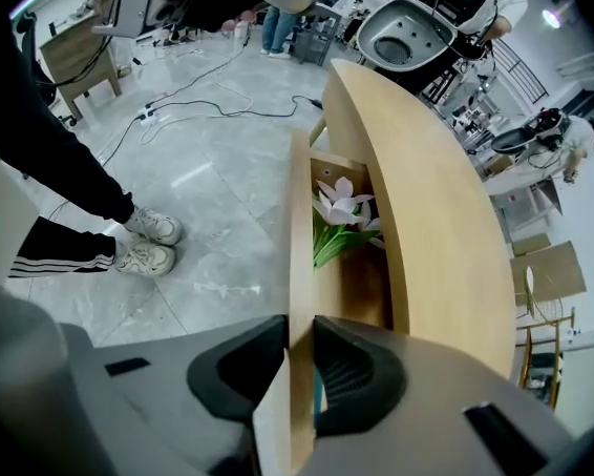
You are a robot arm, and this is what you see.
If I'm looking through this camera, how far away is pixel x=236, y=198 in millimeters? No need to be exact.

580 mm

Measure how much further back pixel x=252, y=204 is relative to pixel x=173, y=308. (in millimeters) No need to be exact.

184 mm

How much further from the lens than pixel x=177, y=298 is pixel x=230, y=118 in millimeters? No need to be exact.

306 mm

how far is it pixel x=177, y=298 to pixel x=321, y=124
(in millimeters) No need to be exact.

769 mm

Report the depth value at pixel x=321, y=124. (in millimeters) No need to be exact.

494 mm

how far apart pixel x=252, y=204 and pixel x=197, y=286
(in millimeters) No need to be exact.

349 mm

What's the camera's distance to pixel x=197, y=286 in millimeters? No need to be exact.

449 mm

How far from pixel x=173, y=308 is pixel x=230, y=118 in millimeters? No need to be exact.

952 mm

